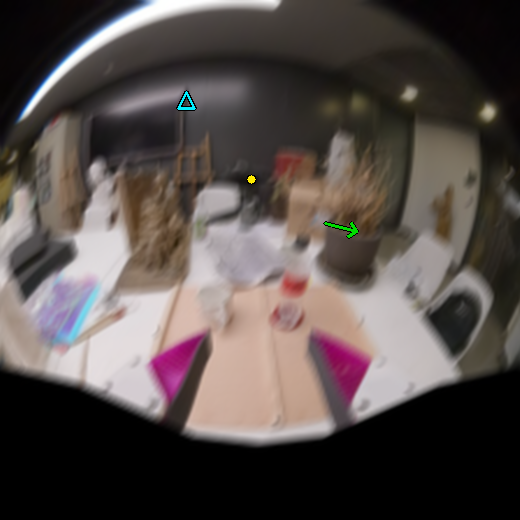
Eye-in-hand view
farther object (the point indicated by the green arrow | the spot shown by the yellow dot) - the spot shown by the yellow dot
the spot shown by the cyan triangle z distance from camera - 178.2 cm
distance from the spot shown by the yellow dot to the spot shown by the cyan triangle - 140.0 cm
